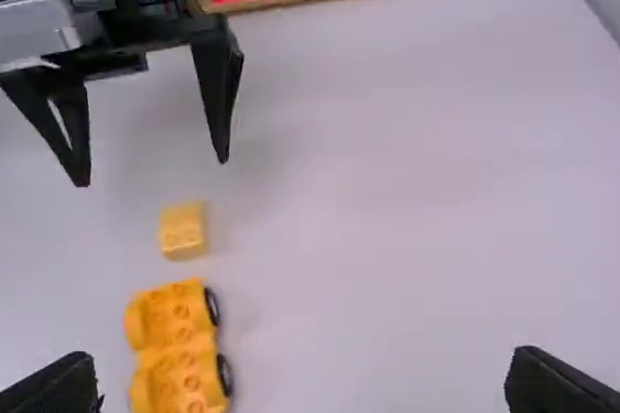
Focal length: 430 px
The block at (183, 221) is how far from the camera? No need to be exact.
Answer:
0.33 m
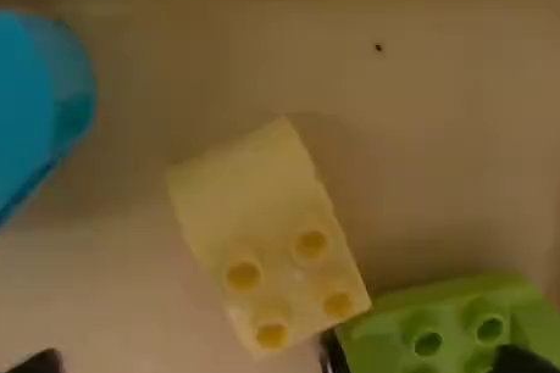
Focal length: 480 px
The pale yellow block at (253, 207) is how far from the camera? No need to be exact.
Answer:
0.11 m
